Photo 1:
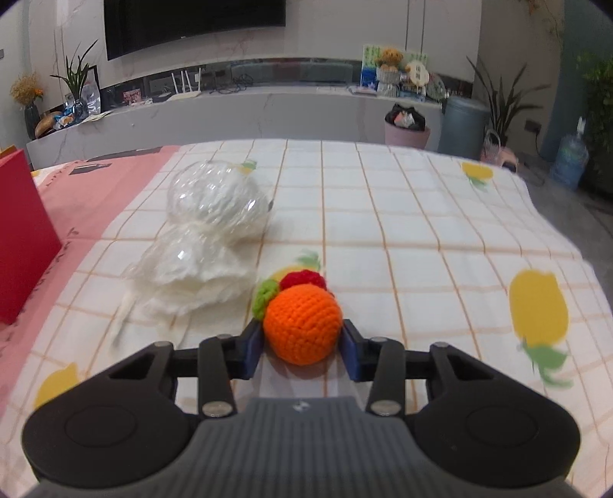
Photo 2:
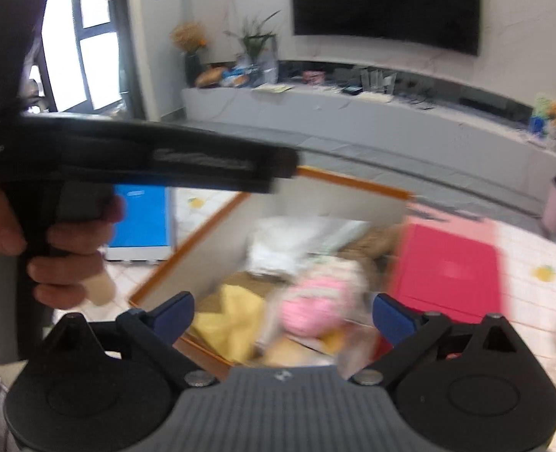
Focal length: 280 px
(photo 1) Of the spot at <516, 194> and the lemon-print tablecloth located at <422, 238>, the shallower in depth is the lemon-print tablecloth located at <422, 238>.
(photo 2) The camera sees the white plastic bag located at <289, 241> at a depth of 415 mm.
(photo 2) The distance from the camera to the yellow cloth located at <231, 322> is 294 mm.
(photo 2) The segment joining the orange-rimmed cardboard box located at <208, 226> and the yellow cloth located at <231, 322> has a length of 112 mm.
